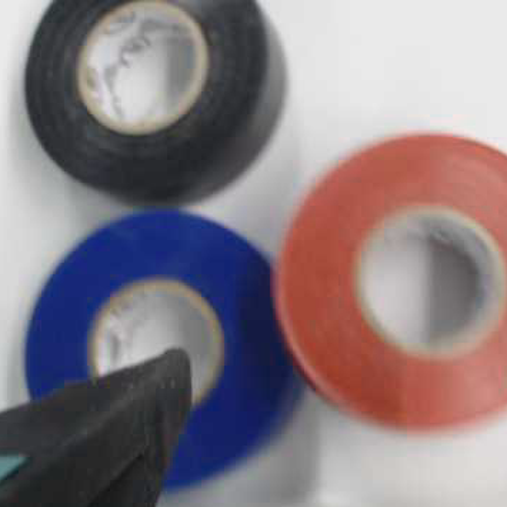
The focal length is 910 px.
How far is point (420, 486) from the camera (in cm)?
23.8
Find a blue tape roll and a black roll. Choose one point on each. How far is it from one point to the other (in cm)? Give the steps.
Blue tape roll: pixel (187, 249), depth ~ 23.7 cm
Black roll: pixel (182, 160), depth ~ 24.0 cm
Offset in the image plane ~ 2.4 cm
Depth offset = 24.0 - 23.7 = 0.3 cm
Distance = sqrt(offset in the image plane**2 + depth offset**2) = sqrt(2.4**2 + 0.3**2) = 2.4 cm
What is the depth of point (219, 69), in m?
0.239
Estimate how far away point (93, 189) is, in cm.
26.3
